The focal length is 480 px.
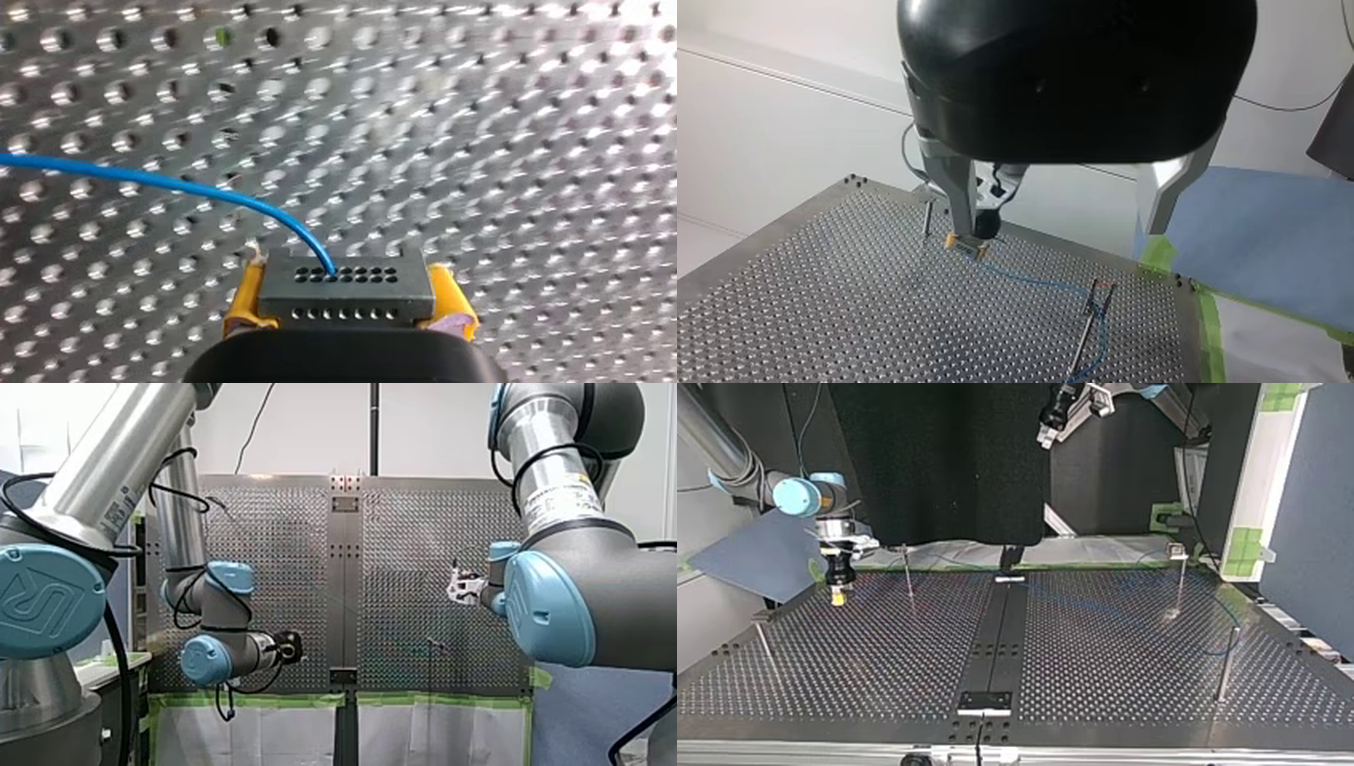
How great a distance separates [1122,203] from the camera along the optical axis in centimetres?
150.9

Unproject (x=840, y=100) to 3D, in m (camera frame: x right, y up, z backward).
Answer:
(-0.588, 0.349, -1.586)

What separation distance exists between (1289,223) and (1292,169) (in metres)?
0.346

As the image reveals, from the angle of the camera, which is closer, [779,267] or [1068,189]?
[779,267]

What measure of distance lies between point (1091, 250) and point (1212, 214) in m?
0.448

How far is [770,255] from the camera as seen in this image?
2.670 ft

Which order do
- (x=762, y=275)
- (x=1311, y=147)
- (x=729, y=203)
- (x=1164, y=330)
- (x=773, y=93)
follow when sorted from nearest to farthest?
(x=762, y=275) < (x=1164, y=330) < (x=1311, y=147) < (x=773, y=93) < (x=729, y=203)

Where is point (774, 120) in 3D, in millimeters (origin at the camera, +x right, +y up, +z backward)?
(-845, 297, -1675)

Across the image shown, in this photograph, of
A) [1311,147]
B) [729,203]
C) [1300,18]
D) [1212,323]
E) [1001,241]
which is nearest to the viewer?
[1212,323]

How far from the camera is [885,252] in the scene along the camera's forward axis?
0.892 m

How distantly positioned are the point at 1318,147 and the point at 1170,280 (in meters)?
0.793

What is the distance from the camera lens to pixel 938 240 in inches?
38.20

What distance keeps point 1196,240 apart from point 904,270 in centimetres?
78.8

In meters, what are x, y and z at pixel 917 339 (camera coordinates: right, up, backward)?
(-0.152, -0.195, -0.714)

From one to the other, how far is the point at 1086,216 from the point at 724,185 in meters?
1.379

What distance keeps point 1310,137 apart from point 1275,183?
25.2 cm

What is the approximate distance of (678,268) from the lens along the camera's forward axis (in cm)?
173.2

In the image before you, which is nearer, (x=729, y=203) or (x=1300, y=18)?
(x=1300, y=18)

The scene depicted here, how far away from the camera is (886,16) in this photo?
1.662 m

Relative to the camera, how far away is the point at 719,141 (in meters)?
1.767

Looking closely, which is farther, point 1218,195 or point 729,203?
point 729,203

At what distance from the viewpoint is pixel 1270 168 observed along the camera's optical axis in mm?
1541

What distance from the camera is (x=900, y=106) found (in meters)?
1.570
